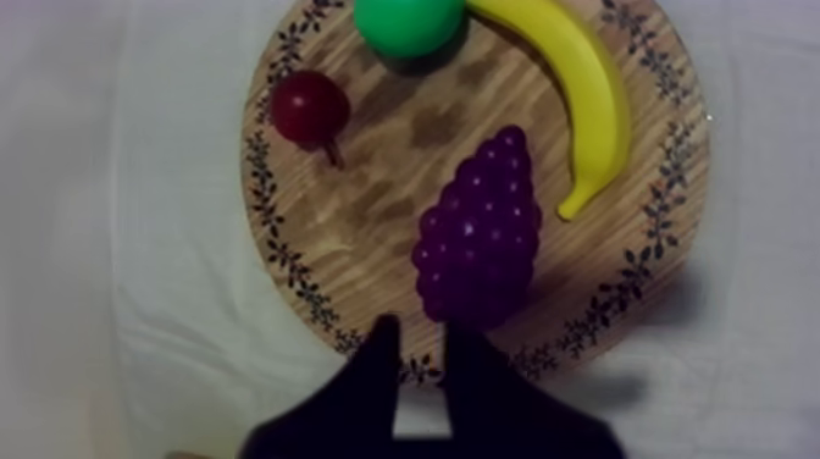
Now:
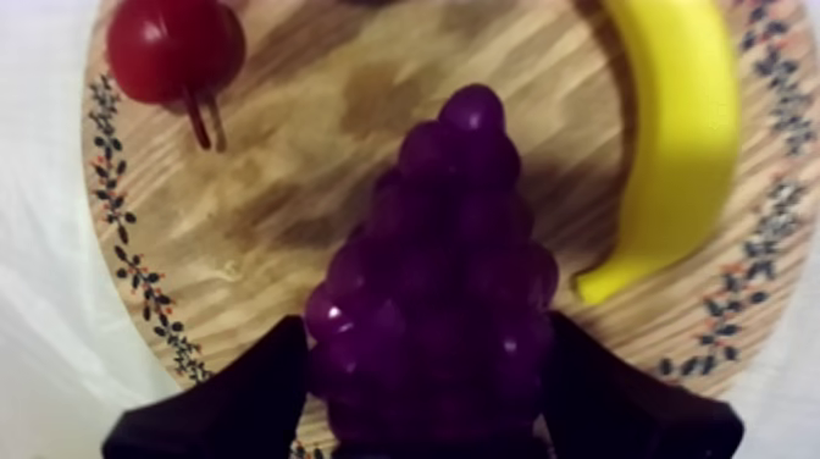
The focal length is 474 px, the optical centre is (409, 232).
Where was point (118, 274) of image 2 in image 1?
[270, 259]
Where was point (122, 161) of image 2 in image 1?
[273, 184]
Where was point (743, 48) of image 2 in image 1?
[629, 53]
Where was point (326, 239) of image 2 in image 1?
[411, 210]
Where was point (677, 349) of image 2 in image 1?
[634, 243]
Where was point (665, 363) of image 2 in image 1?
[628, 253]
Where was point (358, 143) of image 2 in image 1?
[422, 152]
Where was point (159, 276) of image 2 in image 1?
[301, 254]
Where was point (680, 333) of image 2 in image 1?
[632, 232]
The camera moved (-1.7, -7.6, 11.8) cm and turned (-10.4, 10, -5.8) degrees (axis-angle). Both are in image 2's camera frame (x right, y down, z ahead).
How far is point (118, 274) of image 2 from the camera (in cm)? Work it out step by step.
Same point in image 1: (270, 259)
Lens distortion: too large to triangulate
Depth by eye: about 20.7 cm
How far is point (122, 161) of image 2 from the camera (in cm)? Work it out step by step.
Same point in image 1: (273, 184)
Lens distortion: too large to triangulate
Depth by eye: about 19.4 cm
